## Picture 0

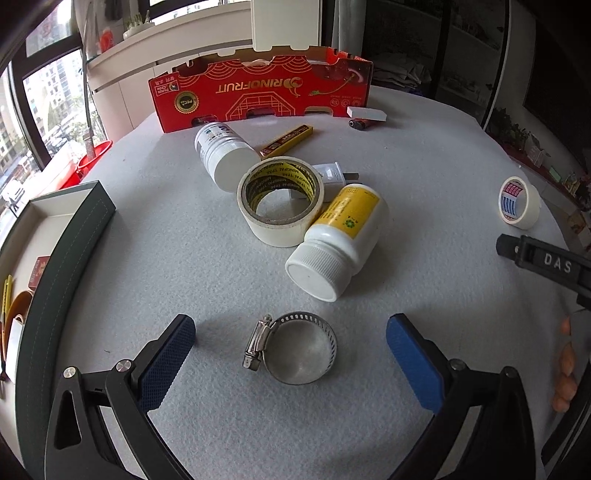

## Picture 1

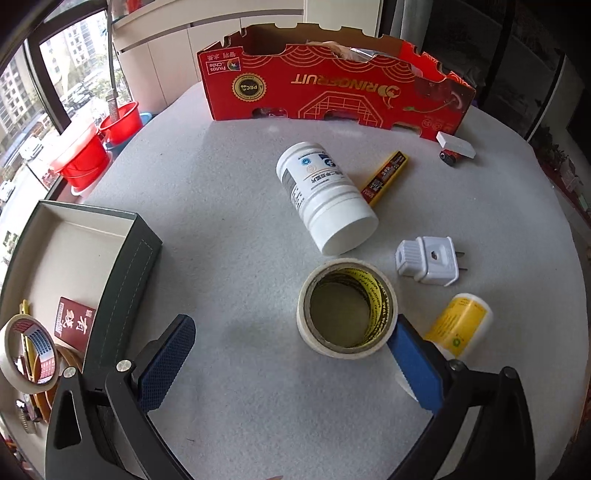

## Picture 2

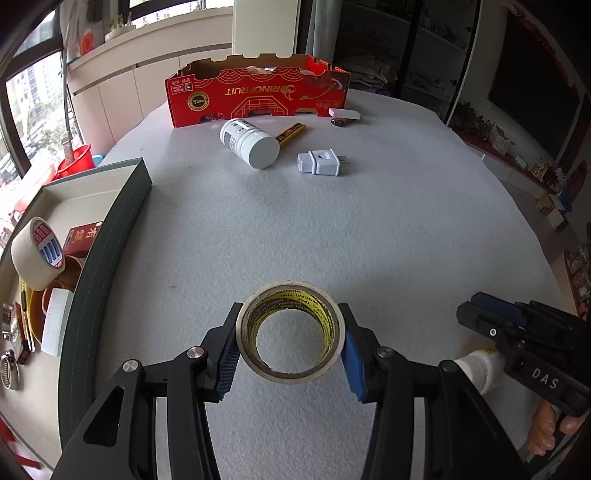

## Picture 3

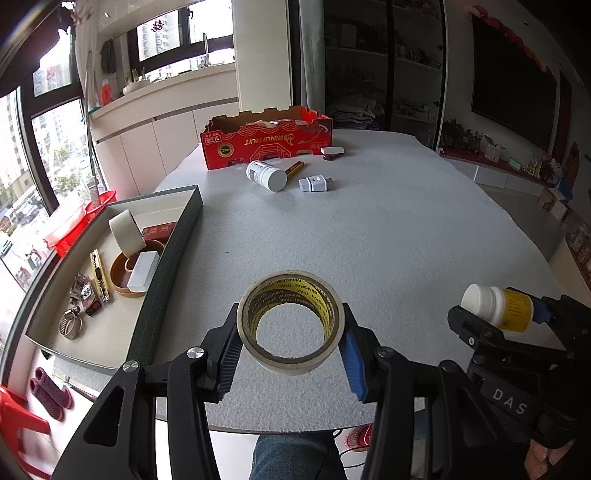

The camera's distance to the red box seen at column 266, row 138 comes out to 44.2 centimetres.
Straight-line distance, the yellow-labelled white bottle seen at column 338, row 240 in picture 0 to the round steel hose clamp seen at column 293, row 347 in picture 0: 5.6 centimetres.
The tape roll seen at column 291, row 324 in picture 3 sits 19.2 centimetres from the camera.
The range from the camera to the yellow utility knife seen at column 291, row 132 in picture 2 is 27.1 centimetres.
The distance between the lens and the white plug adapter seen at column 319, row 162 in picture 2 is 21.9 centimetres.
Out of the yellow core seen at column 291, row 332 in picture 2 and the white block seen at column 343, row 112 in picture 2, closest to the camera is the yellow core.
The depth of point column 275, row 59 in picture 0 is 19.4 centimetres.
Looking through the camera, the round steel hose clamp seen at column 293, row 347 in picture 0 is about 10.4 centimetres away.
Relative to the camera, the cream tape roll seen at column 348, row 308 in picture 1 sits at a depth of 12.7 centimetres.
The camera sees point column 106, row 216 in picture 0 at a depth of 15.2 centimetres.
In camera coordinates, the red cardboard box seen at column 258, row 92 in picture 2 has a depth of 28.3 centimetres.
